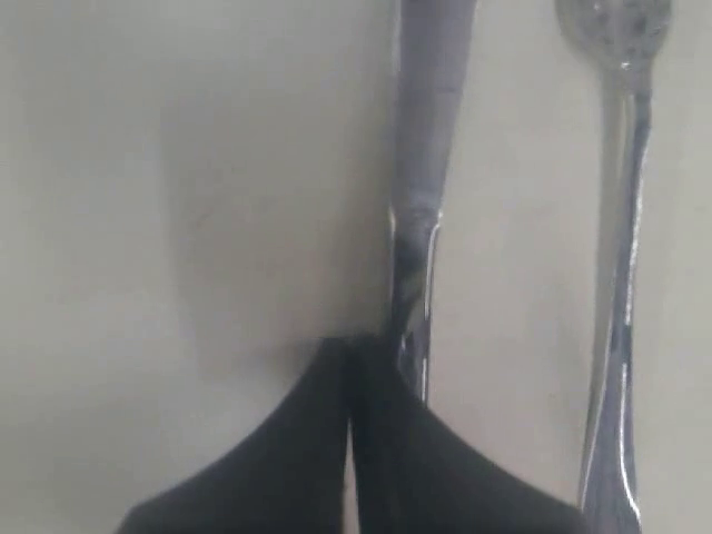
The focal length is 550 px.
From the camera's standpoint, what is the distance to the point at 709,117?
0.423 feet

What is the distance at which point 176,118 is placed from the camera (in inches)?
4.20

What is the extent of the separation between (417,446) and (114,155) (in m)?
0.078

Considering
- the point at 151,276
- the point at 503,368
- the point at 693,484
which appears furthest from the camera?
the point at 693,484

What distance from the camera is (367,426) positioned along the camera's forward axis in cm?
7.7

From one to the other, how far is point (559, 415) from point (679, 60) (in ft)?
0.293

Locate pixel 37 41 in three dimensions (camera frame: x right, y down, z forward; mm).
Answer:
(-57, -36, 99)

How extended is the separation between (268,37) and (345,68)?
0.63 inches

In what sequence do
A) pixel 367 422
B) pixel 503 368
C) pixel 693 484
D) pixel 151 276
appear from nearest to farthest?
pixel 367 422 < pixel 151 276 < pixel 503 368 < pixel 693 484

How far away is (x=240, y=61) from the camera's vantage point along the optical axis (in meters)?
0.106

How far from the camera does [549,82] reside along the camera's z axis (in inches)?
4.70

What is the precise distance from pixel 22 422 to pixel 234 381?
43mm

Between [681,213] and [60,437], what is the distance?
0.494 feet

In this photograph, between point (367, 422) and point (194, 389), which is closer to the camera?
point (367, 422)

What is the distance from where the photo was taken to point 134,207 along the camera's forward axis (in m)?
0.109

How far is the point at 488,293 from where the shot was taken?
0.129 meters

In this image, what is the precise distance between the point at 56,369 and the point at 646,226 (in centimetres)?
13.6

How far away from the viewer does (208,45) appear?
0.105m

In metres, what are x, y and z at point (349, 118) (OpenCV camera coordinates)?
(-0.001, -0.026, 0.113)

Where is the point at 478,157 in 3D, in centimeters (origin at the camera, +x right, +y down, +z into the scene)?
(2.7, -1.9, 12.0)

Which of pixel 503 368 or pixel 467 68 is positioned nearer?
pixel 467 68

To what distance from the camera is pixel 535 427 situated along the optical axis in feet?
0.464
